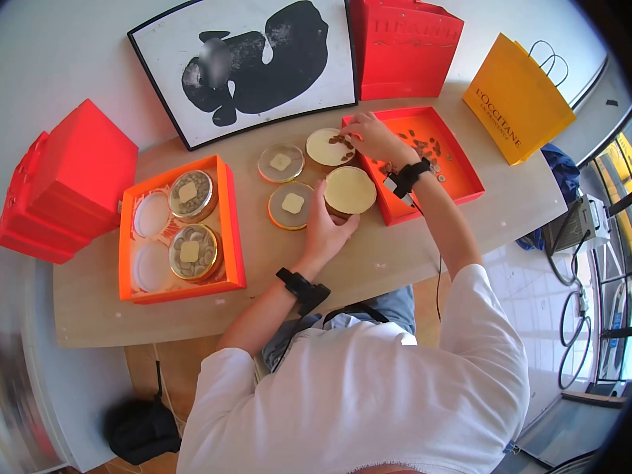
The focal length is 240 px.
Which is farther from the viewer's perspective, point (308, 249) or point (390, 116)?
point (390, 116)

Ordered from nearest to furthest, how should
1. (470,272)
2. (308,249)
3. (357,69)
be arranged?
(470,272) < (308,249) < (357,69)

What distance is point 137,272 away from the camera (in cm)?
43.9

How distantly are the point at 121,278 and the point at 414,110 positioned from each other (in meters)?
0.84

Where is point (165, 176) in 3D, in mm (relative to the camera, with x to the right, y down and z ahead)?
(-337, -141, 461)

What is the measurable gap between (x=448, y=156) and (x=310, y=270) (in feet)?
1.58

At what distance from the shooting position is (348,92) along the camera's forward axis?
0.57 m

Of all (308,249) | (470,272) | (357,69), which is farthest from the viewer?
(357,69)

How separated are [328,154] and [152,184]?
0.42 metres

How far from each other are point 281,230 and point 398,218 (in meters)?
0.26

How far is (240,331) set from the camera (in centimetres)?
39.5

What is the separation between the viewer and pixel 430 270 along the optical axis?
1.622 ft

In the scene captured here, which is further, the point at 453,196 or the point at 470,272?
the point at 453,196

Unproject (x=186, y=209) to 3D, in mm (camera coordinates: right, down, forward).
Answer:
(-266, -59, 451)

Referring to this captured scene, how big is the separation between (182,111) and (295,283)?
1.617ft

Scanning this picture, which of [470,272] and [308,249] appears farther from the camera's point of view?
[308,249]

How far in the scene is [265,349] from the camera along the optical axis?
64.6 centimetres

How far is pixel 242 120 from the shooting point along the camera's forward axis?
557mm

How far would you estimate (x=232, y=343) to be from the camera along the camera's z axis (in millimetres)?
387

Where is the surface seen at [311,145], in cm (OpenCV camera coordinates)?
(-0.7, -21.2, 53.7)

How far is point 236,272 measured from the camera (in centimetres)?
44.2

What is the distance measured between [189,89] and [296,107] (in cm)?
28.1

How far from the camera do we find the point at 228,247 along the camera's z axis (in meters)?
0.44
